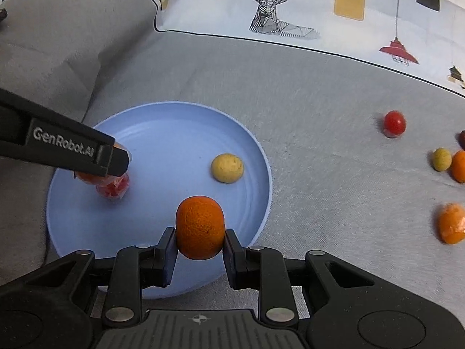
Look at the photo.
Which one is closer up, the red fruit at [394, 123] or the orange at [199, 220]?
orange
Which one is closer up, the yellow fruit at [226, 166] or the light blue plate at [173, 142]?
yellow fruit
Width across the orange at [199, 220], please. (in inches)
0.9
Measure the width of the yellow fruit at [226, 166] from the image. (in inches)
1.1
